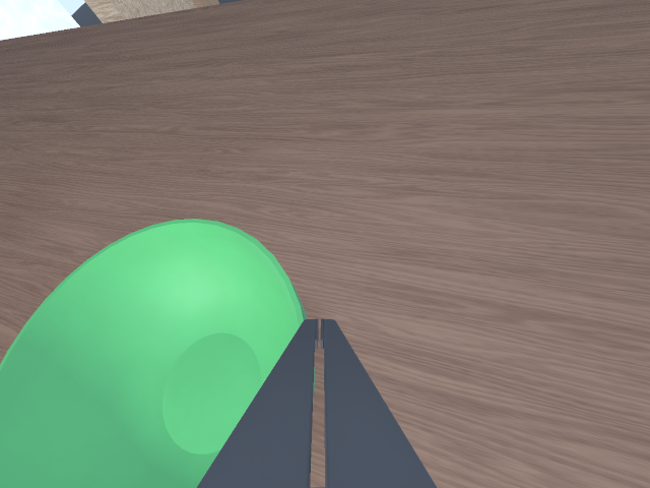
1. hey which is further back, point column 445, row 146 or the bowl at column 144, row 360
Point column 445, row 146 is further.
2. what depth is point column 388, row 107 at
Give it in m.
Around 0.324 metres.
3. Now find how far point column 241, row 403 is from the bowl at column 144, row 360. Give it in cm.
Roughly 8.9 centimetres.
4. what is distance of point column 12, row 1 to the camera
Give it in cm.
Roughly 167.5 centimetres.
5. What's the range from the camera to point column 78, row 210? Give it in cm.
Point column 78, row 210 sits about 37.6 centimetres away.
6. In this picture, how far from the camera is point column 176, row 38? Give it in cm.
Around 53.7 centimetres.
